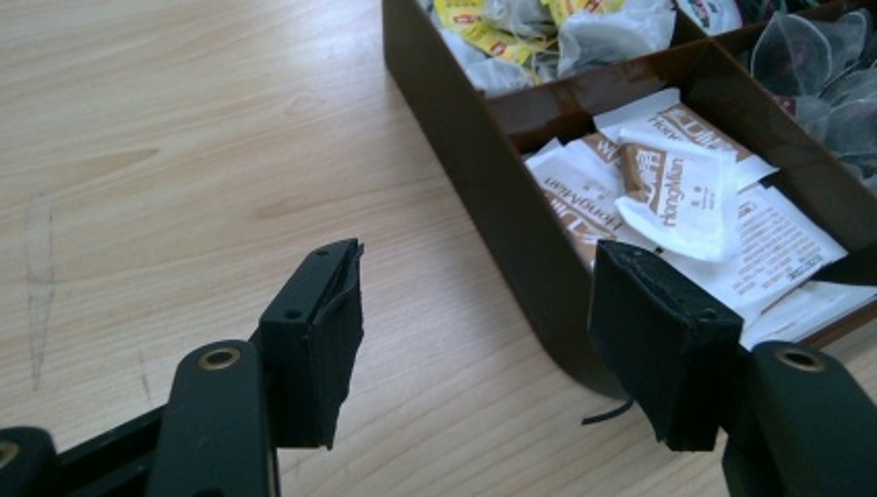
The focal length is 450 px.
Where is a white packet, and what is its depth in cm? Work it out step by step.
Location: (656, 114)
Opposite edges: (623, 106), (765, 162)
Span in pixels = √((765 − 623)² + (162 − 106)²) = 153 px
Physical span ≈ 6.7 cm
Depth = focal length × physical span / span in pixels = 450 × 6.7 / 153 = 19.7 cm
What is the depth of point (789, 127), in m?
0.19
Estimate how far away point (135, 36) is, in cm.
25.2
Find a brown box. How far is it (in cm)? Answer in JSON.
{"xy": [482, 131], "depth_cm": 16.7}
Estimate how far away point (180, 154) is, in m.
0.22
